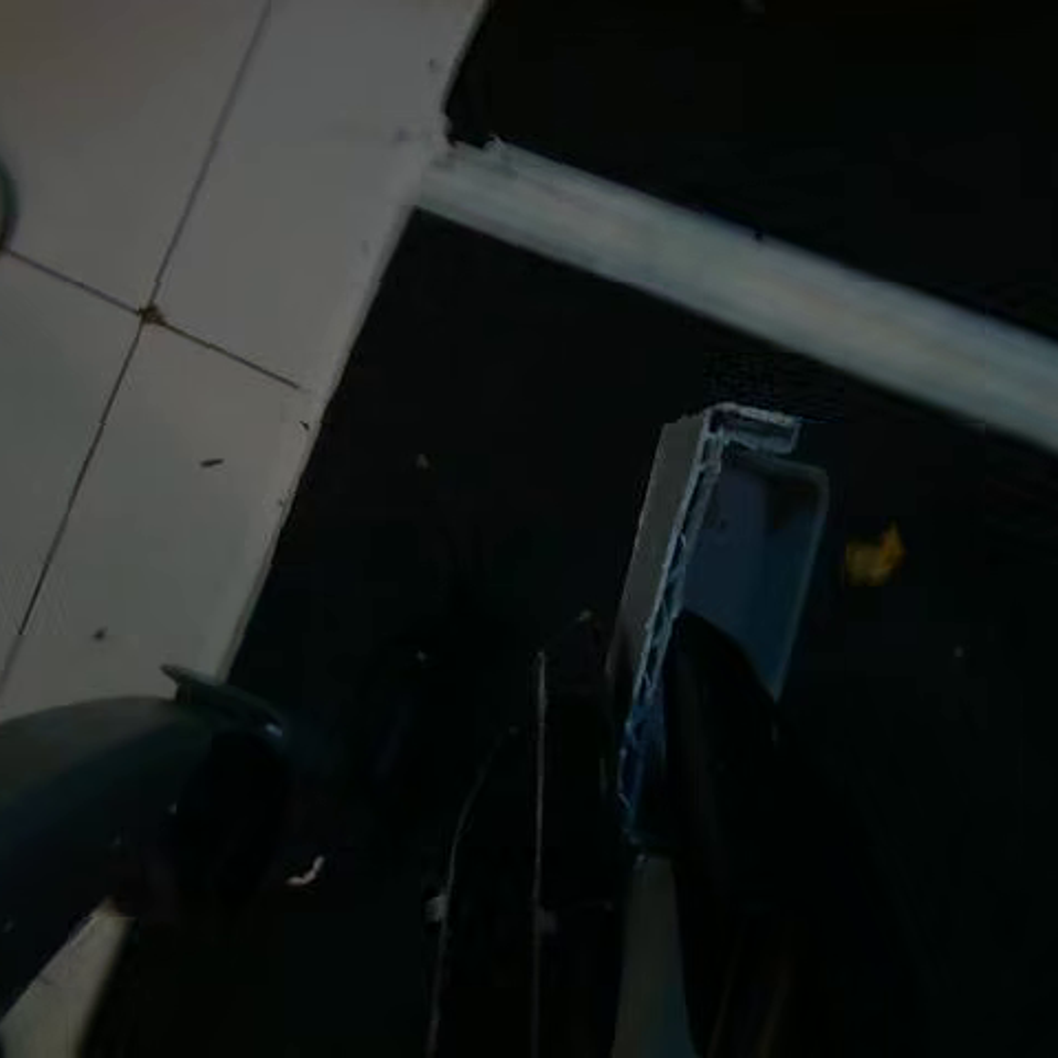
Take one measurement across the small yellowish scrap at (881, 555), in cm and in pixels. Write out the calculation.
Real size ≈ 4.5 cm
Opposite edges: (846, 571), (905, 546)
Apparent size = √((905 - 846)² + (571 - 546)²) = 64 px
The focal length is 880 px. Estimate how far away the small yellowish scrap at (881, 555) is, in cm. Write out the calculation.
Distance = focal length × real size / apparent size = 880 × 4.5 / 64 = 61.9 cm
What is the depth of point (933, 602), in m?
0.629
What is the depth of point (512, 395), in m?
0.693
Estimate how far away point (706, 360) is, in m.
0.662
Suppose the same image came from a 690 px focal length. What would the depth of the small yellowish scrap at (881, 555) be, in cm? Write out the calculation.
Distance = focal length × real size / apparent size = 690 × 4.5 / 64 = 48.5 cm
